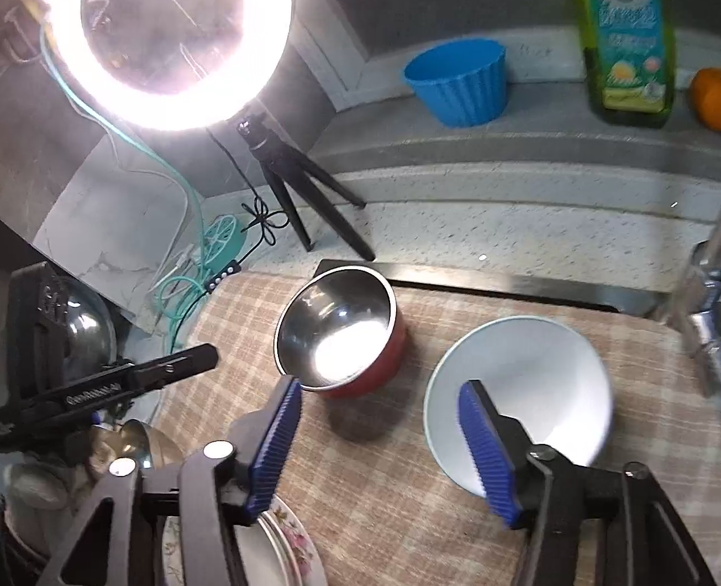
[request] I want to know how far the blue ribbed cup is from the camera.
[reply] About 0.257m from the camera.
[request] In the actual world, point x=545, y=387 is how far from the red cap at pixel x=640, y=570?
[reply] I don't see any red cap in this image.
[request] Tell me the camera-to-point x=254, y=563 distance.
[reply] Estimated at 0.231m.
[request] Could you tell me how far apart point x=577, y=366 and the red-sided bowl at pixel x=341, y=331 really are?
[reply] Estimated: 0.200m.
